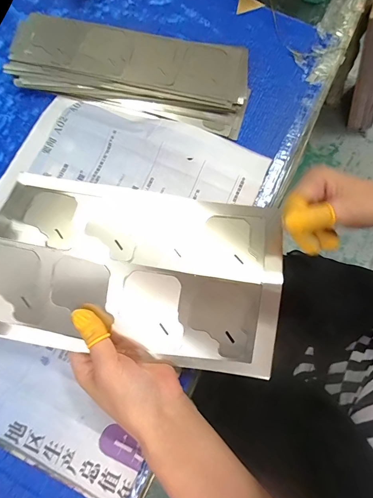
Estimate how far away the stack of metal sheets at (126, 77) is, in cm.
38.4
